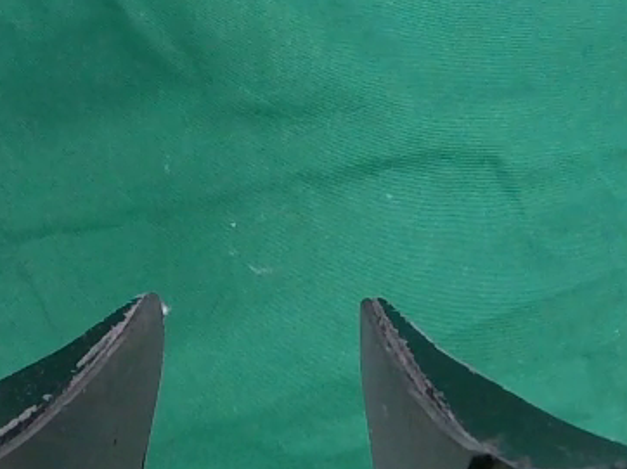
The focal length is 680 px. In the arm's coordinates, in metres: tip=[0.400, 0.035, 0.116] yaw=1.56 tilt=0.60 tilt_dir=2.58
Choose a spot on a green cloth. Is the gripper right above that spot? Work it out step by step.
Green cloth: pixel (267, 68)
Spot straight below the gripper: (181, 182)
Offset right in the picture ≈ 0.031 m
Offset up in the picture ≈ 0.037 m
Picture right, in the arm's axes = (cos(yaw), sin(yaw)) = (cos(1.56), sin(1.56)) = (0.011, 1.000)
Picture up, in the arm's axes = (-sin(yaw), cos(yaw)) = (-1.000, 0.011)
Move = offset right × picture right + offset up × picture up = 0.031 × (0.011, 1.000) + 0.037 × (-1.000, 0.011) = (-0.037, 0.031) m
New position = tip + move = (0.400, 0.035) + (-0.037, 0.031) = (0.363, 0.066) m
Length of the move = √((-0.037)² + 0.031²) = 0.048 m
Lined up (within 0.02 m)? 0.048 ≥ 0.02, so no
